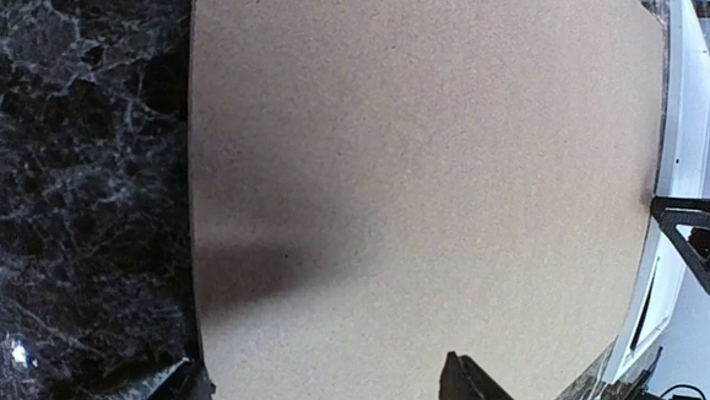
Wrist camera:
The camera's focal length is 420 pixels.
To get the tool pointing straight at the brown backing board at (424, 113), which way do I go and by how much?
right: 0.031 m and up: 0.047 m
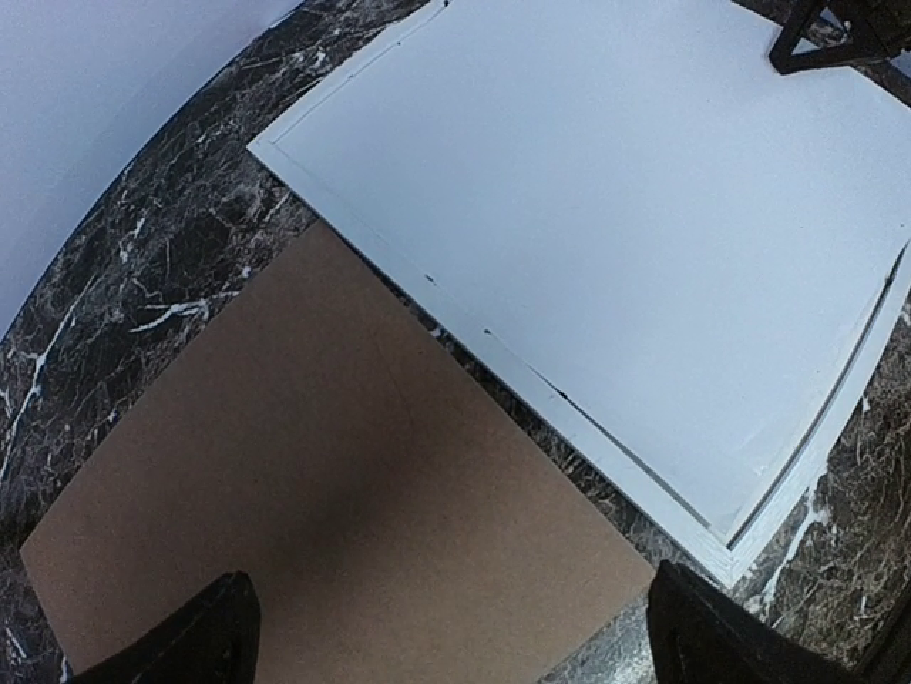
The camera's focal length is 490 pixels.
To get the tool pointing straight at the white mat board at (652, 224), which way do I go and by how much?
right: 0.124 m and up: 0.042 m
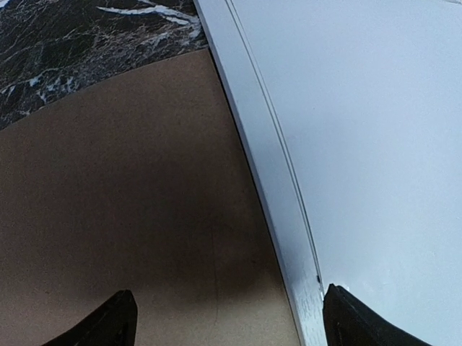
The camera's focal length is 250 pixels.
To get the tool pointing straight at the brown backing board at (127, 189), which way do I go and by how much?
left: 0.054 m and up: 0.030 m
